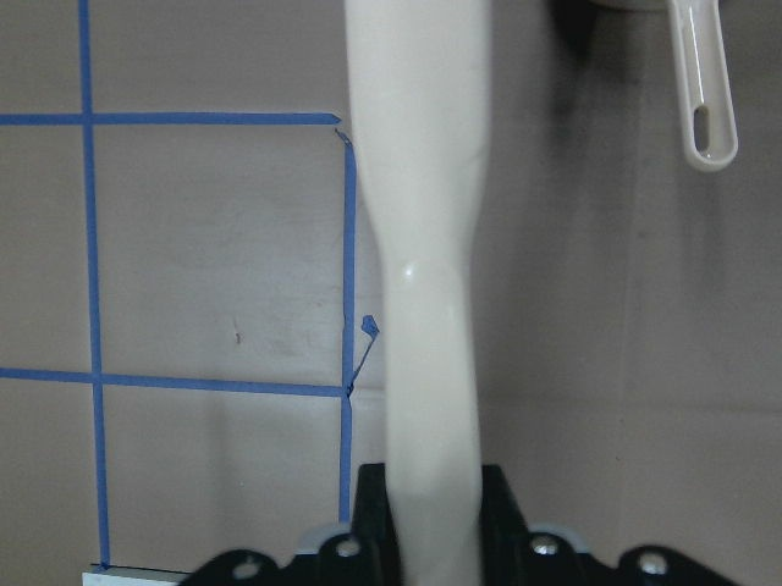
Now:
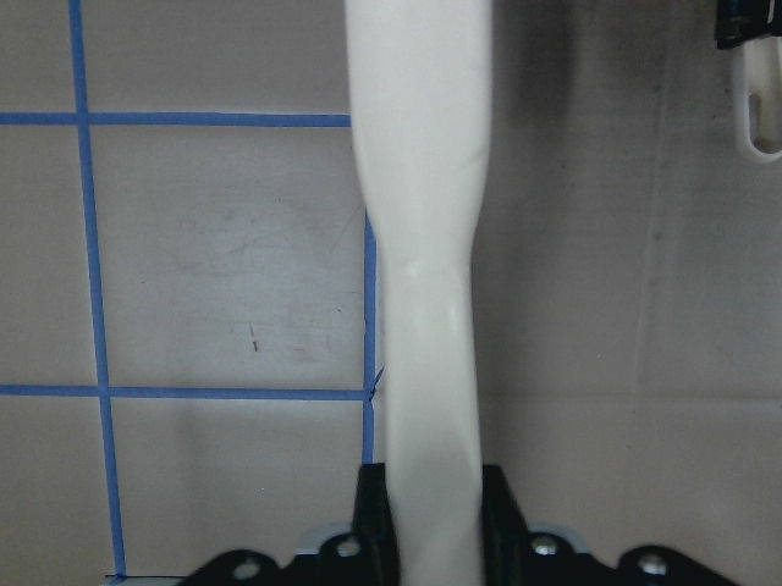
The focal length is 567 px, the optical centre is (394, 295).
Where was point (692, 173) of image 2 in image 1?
[676, 169]
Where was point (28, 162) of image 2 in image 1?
[38, 160]
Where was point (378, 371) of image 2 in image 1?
[356, 367]
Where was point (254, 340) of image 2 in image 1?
[237, 332]
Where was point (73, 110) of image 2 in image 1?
[79, 111]
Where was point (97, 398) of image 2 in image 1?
[90, 385]
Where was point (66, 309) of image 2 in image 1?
[65, 298]
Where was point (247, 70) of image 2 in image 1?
[236, 72]
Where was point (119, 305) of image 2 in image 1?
[113, 295]
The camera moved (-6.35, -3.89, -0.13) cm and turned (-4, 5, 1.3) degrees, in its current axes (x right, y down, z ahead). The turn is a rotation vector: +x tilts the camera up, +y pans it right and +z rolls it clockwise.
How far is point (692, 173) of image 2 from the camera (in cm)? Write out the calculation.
Match in image 1: (676, 169)
Lens distortion: small
With the camera's turn undone = (676, 169) rotated by (4, -5, -1.3) degrees = (618, 127)
Parallax in x = 618 - 692 = -74 px
Pixels from centre = 618 - 394 = 224 px
Depth = (focal length * move right - pixels from centre * move ahead) / parallax = (567 * (-6.35) - 224 * (-0.13)) / (-74) = (-3600.45 - (-29.12)) / (-74) = -3571.33 / (-74) = 48.3 cm
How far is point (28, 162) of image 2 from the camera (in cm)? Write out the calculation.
Match in image 1: (38, 160)
Lens distortion: small
With the camera's turn undone = (38, 160) rotated by (4, -5, -1.3) degrees = (-47, 117)
Parallax in x = -47 - 28 = -75 px
Pixels from centre = -47 - 394 = -441 px
Depth = (focal length * move right - pixels from centre * move ahead) / parallax = (567 * (-6.35) - (-441) * (-0.13)) / (-75) = (-3600.45 - 57.33) / (-75) = -3657.78 / (-75) = 48.8 cm
